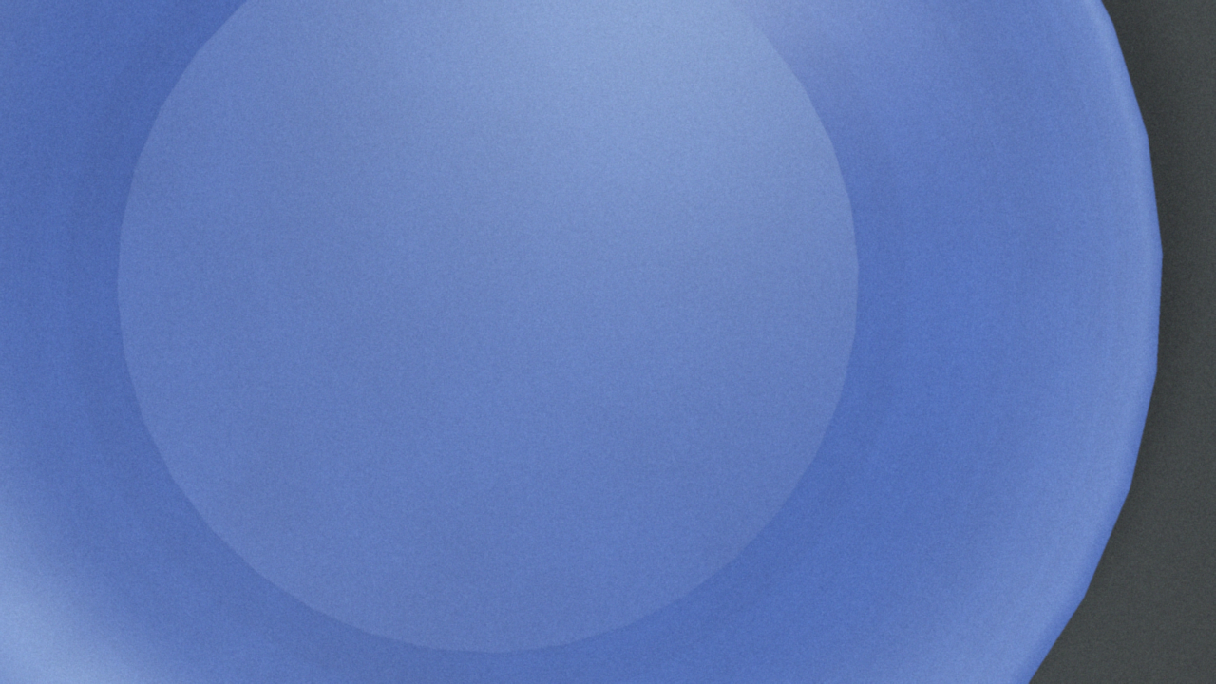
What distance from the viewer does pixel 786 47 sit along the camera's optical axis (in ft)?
1.162

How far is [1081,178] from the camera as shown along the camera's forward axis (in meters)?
0.341

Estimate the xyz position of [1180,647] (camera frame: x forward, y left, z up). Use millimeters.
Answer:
(357, -91, -48)

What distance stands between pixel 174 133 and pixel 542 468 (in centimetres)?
7.8

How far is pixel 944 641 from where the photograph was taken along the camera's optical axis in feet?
1.119

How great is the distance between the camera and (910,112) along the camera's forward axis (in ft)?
1.147

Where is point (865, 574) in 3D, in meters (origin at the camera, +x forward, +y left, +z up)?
(0.347, -0.040, -0.036)

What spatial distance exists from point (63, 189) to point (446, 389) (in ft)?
0.220

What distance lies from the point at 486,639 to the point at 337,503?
3.2cm

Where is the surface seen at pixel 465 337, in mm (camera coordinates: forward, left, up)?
(354, 22, 1)

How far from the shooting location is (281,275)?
354 mm

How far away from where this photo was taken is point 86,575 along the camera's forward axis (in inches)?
13.62

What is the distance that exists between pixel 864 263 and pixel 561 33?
6.0cm

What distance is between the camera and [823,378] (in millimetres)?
354

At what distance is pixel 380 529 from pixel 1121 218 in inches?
4.87

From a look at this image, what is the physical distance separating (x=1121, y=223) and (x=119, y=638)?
6.50 inches

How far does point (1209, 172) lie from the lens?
358mm

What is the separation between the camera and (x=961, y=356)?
1.140 ft
